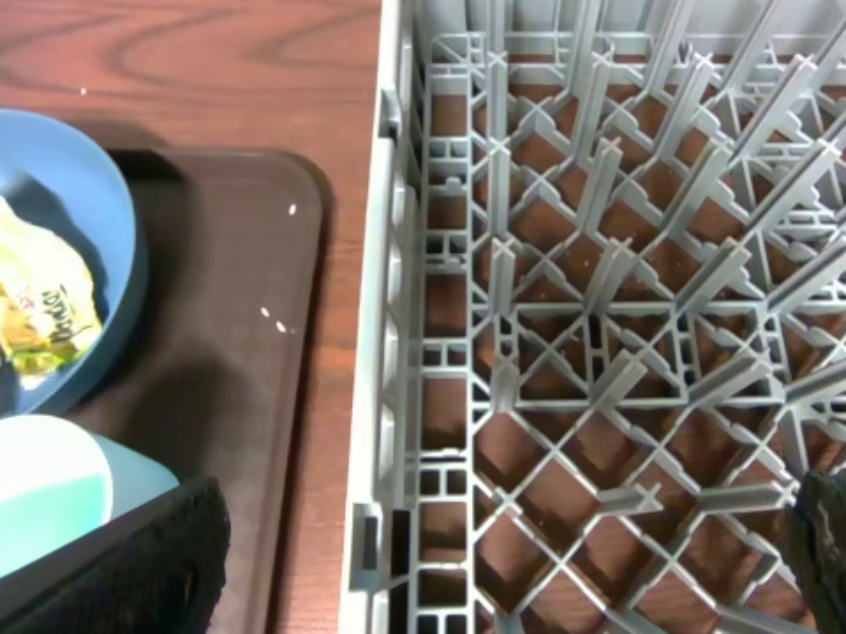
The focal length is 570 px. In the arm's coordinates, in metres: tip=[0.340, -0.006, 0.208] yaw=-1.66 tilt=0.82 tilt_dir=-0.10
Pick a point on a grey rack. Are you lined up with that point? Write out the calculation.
Grey rack: pixel (645, 317)
Spot straight below the gripper: (494, 543)
Error right in the image ≈ 0.085 m
Error up in the image ≈ 0.119 m
Image right, in the arm's axes = (cos(yaw), sin(yaw)) = (cos(-1.66), sin(-1.66)) = (-0.089, -0.996)
Image up, in the arm's axes = (-sin(yaw), cos(yaw)) = (0.996, -0.089)
Move = error right * image right + error up * image up = 0.085 * (-0.089, -0.996) + 0.119 * (0.996, -0.089) = (0.111, -0.095) m
Target = tip + move = (0.340, -0.006) + (0.111, -0.095) = (0.451, -0.101) m
Distance to move = sqrt(0.111^2 + (-0.095)^2) = 0.146 m
Lined up (within 0.02 m)? 0.146 >= 0.02, so no
